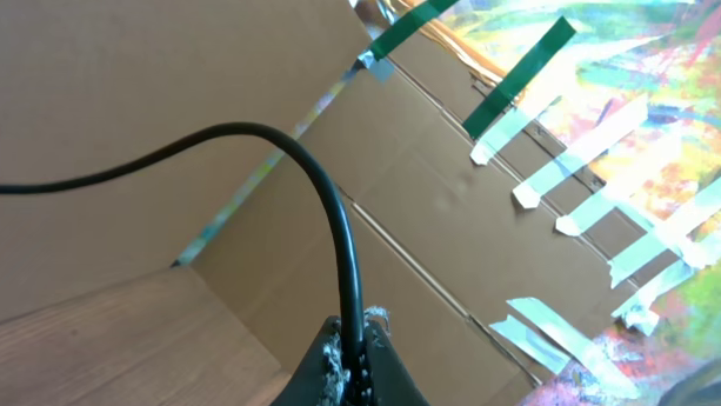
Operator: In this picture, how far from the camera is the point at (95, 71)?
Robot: about 40.8 cm
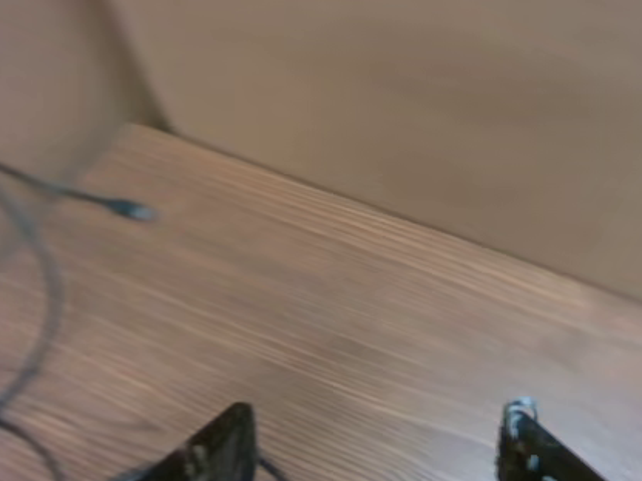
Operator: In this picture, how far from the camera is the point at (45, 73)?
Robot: about 49.1 cm
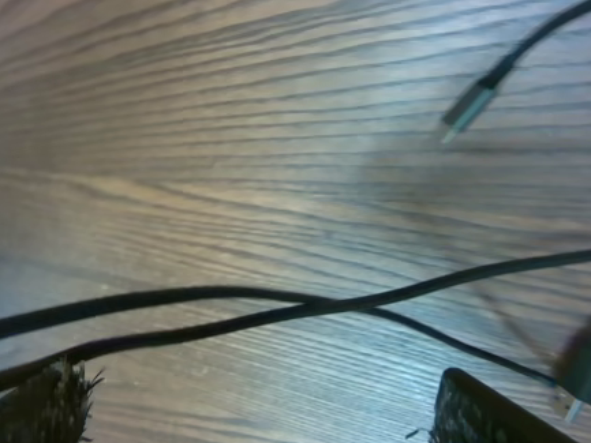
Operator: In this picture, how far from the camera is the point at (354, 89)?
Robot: about 22.9 cm
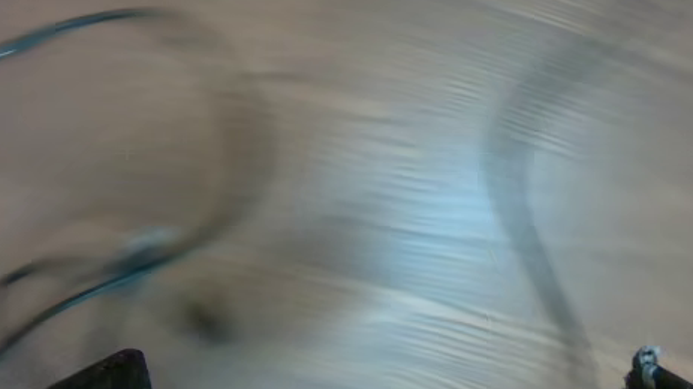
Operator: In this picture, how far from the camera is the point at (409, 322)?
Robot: about 33.1 cm
